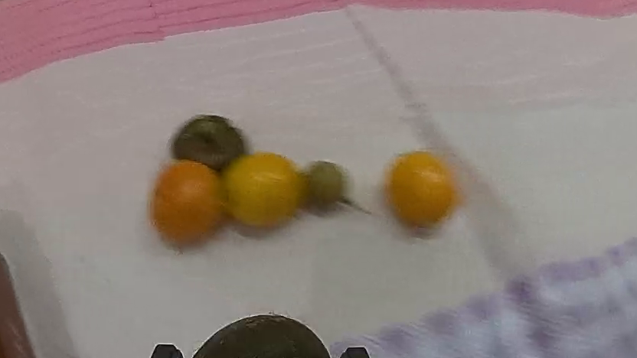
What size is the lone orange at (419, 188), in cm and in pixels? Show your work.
Real span ≈ 4.1 cm
Endpoints: (402, 154), (438, 227)
Span in the image = √((438 − 402)² + (227 − 154)²) = 81 px
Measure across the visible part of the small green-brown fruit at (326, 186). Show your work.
Real span ≈ 2.4 cm
Endpoints: (323, 161), (329, 209)
Span in the image = √((329 − 323)² + (209 − 161)²) = 48 px
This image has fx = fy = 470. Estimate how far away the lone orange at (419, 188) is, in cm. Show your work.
Distance from the camera = focal length × real span ÷ span in the image = 470 × 4.1 ÷ 81 = 23.8 cm
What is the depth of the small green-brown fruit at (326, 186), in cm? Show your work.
Distance from the camera = focal length × real span ÷ span in the image = 470 × 2.4 ÷ 48 = 23.5 cm
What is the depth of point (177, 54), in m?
0.312
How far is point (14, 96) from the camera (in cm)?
29.5
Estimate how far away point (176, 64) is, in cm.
30.6
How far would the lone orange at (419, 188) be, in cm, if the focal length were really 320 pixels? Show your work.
Distance from the camera = focal length × real span ÷ span in the image = 320 × 4.1 ÷ 81 = 16.2 cm
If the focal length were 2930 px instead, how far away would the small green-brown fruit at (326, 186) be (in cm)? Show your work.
Distance from the camera = focal length × real span ÷ span in the image = 2930 × 2.4 ÷ 48 = 146.5 cm
